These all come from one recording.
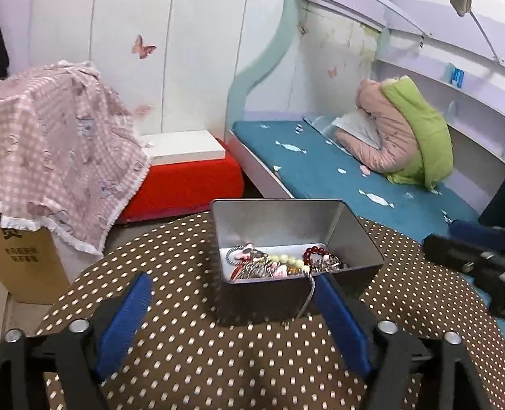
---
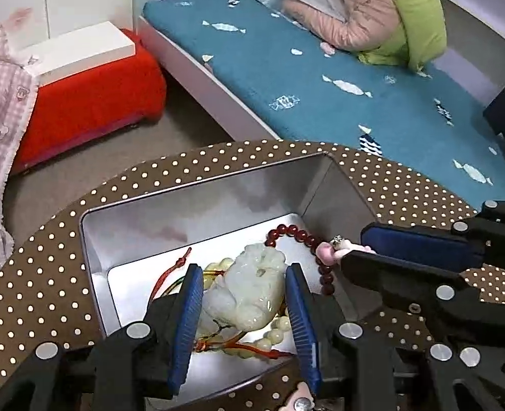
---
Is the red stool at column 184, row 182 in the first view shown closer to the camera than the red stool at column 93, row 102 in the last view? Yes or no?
no

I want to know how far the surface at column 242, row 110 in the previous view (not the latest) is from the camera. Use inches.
about 56.5 in

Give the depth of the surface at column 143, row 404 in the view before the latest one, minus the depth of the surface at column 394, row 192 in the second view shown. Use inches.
-5.6 in

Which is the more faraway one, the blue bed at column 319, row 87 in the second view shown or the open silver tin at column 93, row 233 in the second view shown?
the blue bed

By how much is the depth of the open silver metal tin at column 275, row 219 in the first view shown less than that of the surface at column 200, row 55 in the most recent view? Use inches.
24.6 in

